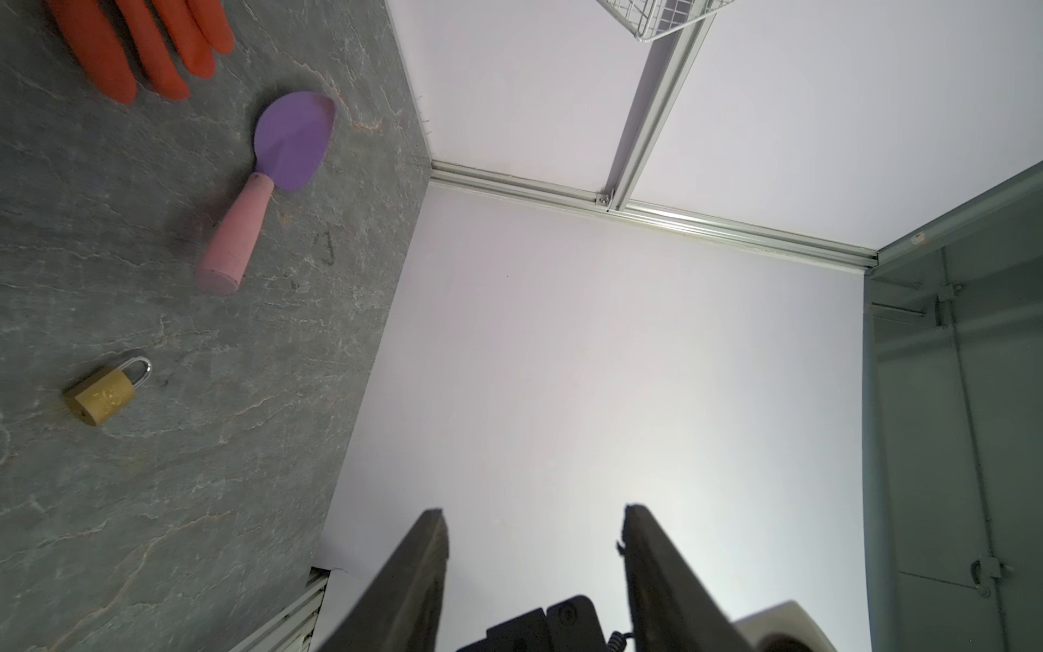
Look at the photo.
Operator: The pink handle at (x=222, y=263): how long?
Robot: 10cm.
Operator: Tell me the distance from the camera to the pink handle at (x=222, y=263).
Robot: 25cm.
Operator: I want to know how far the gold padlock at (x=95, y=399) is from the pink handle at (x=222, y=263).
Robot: 10cm.
